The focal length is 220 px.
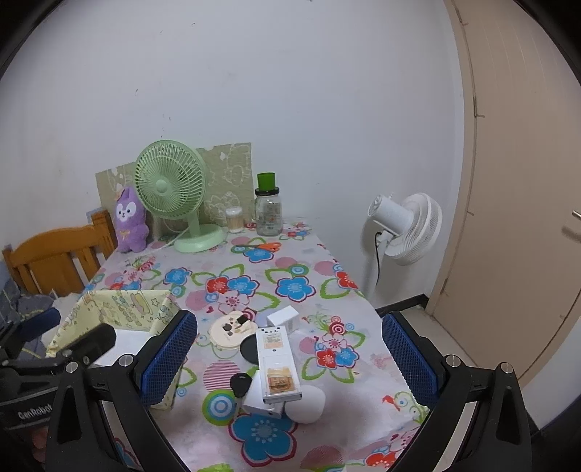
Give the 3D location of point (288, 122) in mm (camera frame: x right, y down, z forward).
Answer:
(-1, -424, 666)

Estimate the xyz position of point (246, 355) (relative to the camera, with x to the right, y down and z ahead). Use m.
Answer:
(-0.061, 0.153, 0.289)

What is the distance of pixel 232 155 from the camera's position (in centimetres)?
67.8

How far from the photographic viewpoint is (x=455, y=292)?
3.353ft

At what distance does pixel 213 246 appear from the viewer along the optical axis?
2.078 ft

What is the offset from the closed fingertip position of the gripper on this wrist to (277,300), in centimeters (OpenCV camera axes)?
(-2.2, 6.3, 29.2)

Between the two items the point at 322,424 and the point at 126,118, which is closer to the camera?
the point at 322,424

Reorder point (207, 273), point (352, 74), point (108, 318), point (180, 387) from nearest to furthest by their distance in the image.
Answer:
point (180, 387), point (108, 318), point (207, 273), point (352, 74)

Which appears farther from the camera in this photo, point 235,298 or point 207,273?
point 207,273

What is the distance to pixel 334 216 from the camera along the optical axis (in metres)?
0.867

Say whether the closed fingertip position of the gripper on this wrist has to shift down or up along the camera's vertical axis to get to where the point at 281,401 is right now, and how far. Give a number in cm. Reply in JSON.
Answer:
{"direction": "down", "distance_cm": 13.6}

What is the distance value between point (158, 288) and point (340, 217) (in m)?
0.697

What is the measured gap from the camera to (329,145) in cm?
73.3

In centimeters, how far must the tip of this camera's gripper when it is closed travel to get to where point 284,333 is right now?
18.9

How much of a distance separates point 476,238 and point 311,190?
0.890m

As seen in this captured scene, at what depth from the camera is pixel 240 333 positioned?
1.107 ft

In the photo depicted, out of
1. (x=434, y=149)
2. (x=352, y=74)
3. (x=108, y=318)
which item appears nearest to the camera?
(x=108, y=318)

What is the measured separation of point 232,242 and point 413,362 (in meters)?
0.622

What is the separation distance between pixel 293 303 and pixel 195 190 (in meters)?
0.354

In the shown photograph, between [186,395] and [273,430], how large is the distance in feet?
0.421

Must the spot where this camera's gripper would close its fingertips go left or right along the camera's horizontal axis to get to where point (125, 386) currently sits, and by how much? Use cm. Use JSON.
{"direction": "left", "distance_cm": 5.6}

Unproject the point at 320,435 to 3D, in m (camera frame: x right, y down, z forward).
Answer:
(0.037, 0.219, 0.192)

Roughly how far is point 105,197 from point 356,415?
944 millimetres

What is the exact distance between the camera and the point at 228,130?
635 mm

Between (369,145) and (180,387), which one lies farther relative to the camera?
(369,145)

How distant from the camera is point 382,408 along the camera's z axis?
214 mm

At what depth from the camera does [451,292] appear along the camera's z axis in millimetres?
1050
